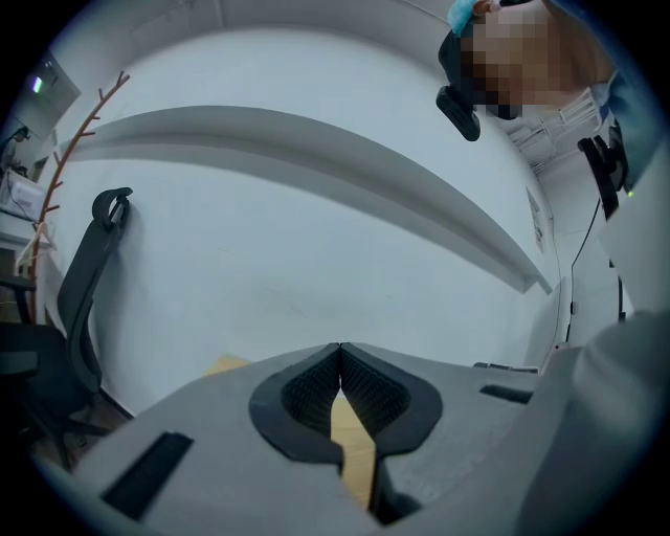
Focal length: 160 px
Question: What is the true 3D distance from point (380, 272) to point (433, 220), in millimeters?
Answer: 378

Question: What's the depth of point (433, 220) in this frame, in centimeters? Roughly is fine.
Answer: 64

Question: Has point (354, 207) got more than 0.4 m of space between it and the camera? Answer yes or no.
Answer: Yes.

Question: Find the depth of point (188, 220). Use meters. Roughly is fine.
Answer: 0.43

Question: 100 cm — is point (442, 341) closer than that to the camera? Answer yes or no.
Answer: Yes.

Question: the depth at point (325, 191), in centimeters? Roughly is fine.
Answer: 54

